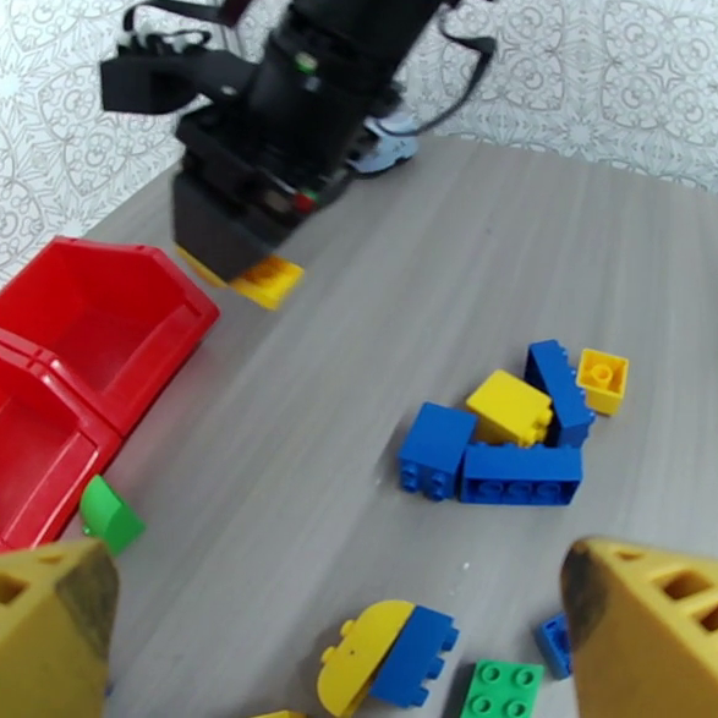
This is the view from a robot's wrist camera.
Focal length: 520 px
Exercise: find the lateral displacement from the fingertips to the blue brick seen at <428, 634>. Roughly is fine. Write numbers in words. Forty-one millimetres to the right
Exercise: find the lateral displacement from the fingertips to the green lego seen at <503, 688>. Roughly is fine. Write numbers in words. Seventy-five millimetres to the right
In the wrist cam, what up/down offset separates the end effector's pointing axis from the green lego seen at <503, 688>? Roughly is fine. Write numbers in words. One hundred thirty-five millimetres down
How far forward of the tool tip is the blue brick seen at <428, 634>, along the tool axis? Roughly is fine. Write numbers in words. Forty-nine millimetres
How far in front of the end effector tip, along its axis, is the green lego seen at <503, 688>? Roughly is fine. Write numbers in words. Twenty-two millimetres
